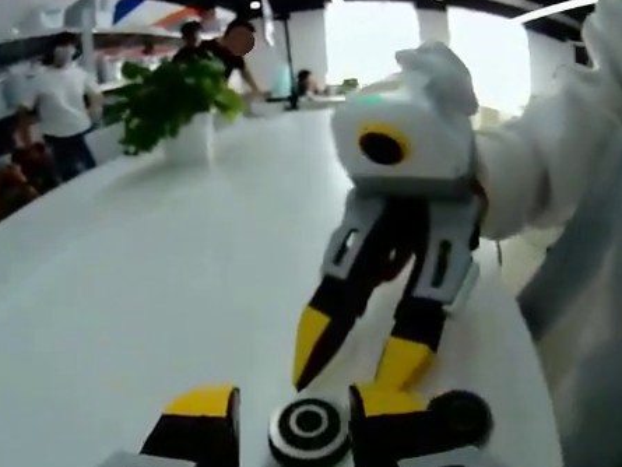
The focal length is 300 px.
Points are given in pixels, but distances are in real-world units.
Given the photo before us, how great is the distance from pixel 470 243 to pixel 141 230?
405 mm

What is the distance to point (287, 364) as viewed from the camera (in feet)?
0.596

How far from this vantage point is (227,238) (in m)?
0.341

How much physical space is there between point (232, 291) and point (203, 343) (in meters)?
0.062

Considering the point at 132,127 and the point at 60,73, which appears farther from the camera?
the point at 60,73

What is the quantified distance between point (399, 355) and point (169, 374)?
0.491 ft

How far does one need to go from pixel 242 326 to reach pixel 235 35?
1895 millimetres

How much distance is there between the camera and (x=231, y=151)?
2.579ft

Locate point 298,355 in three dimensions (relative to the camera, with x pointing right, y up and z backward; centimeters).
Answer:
(-0.6, -7.0, -16.0)

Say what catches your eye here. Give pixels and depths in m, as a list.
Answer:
- wheel [309,431]: 0.121 m

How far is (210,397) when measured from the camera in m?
0.089

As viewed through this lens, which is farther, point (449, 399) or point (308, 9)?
point (308, 9)

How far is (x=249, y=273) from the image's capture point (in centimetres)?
27.6

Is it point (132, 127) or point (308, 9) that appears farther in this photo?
point (308, 9)

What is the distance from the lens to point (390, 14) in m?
3.792

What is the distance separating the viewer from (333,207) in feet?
1.314

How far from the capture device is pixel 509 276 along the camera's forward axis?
0.249 metres

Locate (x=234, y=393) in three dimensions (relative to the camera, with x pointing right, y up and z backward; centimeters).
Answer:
(-2.7, -5.8, -9.5)
